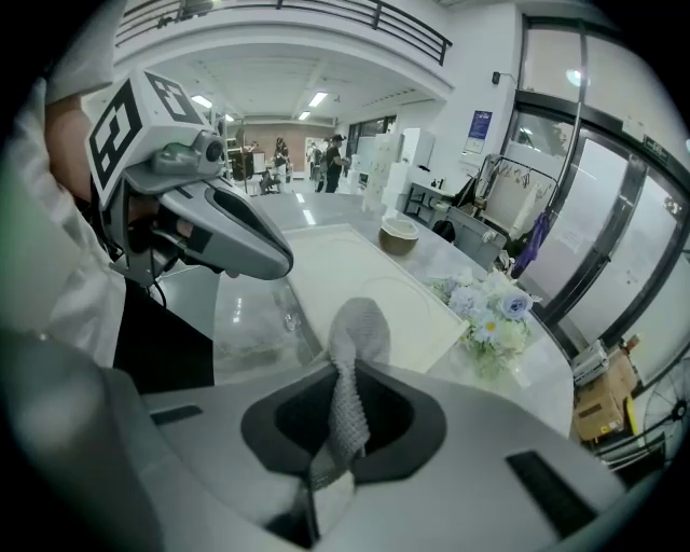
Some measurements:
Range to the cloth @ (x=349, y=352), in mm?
approximately 106mm
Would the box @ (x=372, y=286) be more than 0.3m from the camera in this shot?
no
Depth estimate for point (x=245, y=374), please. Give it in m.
approximately 0.150m
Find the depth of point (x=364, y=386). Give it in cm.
approximately 8.4cm
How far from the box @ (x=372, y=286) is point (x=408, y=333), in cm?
approximately 6.7cm
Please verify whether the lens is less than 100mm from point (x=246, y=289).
no
